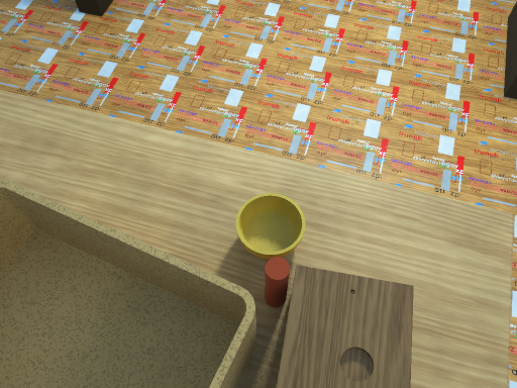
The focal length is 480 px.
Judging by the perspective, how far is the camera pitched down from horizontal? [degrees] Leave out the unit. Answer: 59
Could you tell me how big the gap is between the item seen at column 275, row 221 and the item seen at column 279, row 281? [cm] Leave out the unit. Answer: 2
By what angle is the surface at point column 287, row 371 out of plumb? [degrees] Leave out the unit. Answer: 90
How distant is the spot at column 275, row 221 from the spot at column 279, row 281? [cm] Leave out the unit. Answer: 11
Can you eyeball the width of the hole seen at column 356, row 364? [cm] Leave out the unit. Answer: 3
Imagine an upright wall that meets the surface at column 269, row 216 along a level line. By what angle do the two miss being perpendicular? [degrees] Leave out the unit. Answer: 1
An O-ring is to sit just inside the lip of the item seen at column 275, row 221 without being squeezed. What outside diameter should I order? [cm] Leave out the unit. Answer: 7
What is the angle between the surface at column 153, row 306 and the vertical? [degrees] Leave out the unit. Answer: 90
